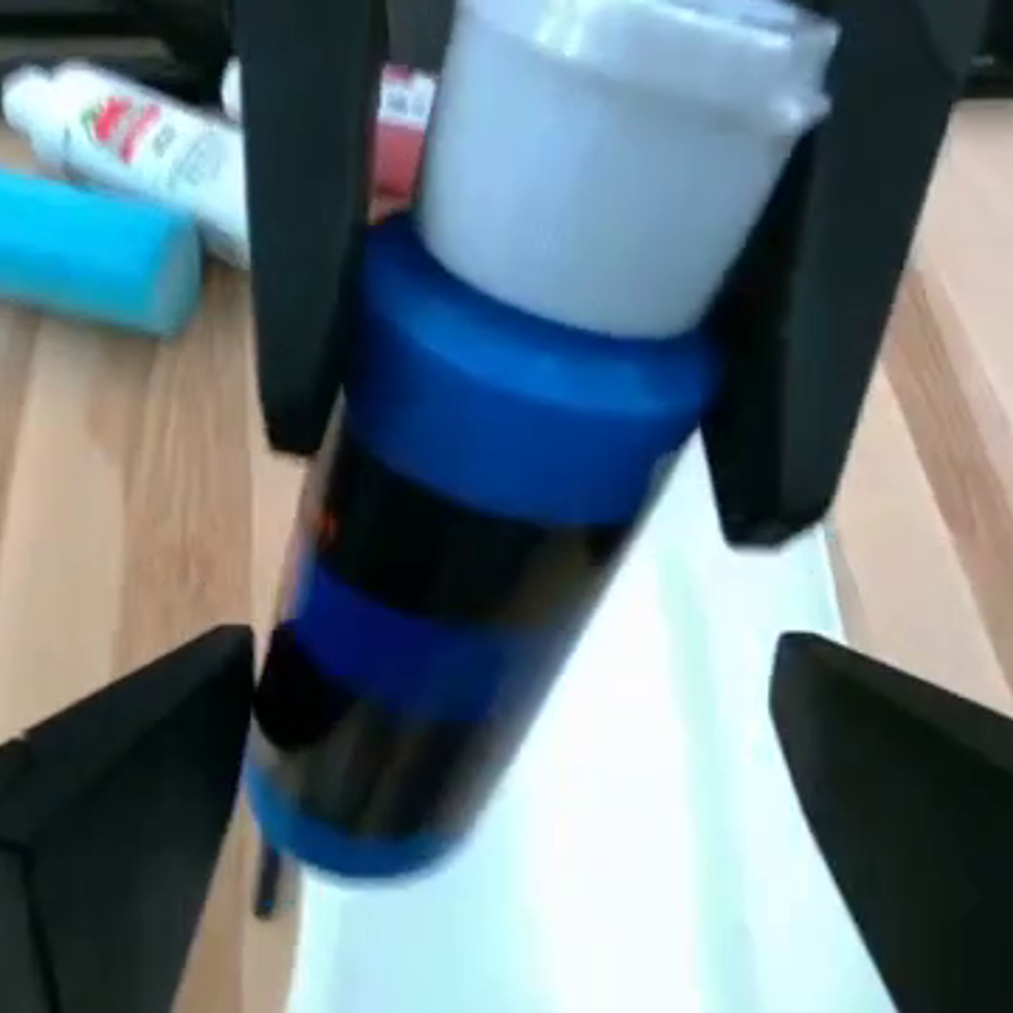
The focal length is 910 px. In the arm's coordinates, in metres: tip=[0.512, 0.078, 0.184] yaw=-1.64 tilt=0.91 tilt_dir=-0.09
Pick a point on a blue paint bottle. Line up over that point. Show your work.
Blue paint bottle: pixel (462, 482)
Where the gripper would land: (519, 664)
Gap right in the picture ≈ -0.010 m
Gap up in the picture ≈ -0.003 m
Picture right, in the arm's axes = (cos(yaw), sin(yaw)) = (cos(-1.64), sin(-1.64)) = (-0.069, -0.998)
Picture up, in the arm's axes = (-sin(yaw), cos(yaw)) = (0.998, -0.069)
Move = gap right * picture right + gap up * picture up = -0.010 * (-0.069, -0.998) + (-0.003) * (0.998, -0.069) = (-0.002, 0.010) m
Target = tip + move = (0.512, 0.078) + (-0.002, 0.010) = (0.510, 0.088) m
Length of the move = sqrt((-0.002)^2 + 0.010^2) = 0.010 m
Lined up to begin with (within 0.02 m)? 0.010 < 0.02, so yes
